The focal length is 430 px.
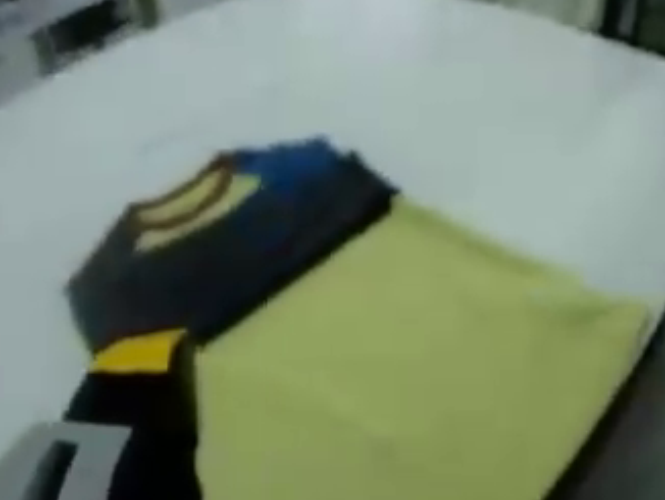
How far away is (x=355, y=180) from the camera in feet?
1.37

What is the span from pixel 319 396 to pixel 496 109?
1.309 feet

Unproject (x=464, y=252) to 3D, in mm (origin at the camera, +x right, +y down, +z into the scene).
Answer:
(107, 3, 345)

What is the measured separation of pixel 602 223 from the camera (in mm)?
335

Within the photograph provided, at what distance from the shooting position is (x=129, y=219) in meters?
0.44

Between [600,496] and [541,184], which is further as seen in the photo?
[541,184]

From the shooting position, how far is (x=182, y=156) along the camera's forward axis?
0.52m

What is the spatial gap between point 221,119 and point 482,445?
0.50 metres

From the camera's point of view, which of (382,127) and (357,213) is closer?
(357,213)

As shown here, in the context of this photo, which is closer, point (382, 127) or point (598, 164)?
point (598, 164)

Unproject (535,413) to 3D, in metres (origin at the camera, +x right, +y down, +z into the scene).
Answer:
(0.120, 0.111, 0.244)

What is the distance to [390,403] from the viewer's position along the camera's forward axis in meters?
0.27

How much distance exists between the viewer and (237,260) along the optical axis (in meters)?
0.38

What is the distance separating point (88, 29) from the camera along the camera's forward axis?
2547 millimetres

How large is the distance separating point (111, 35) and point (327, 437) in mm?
3370

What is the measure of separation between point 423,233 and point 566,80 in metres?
0.36

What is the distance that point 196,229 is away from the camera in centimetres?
41.4
